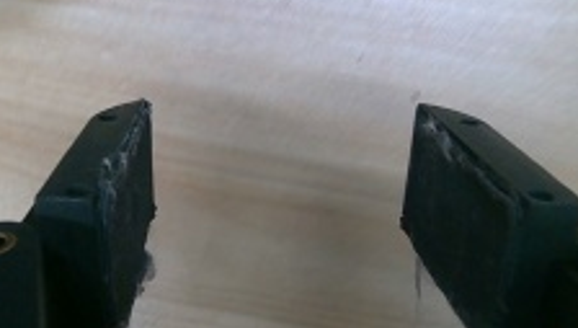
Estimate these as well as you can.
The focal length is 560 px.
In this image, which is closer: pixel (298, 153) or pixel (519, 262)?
pixel (519, 262)
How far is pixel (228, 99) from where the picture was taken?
127 millimetres
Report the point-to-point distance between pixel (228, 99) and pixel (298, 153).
20 millimetres
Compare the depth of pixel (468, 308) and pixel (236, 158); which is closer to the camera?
pixel (468, 308)
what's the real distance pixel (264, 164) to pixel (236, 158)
7 millimetres
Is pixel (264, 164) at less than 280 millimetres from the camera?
yes
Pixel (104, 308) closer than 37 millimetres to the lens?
no
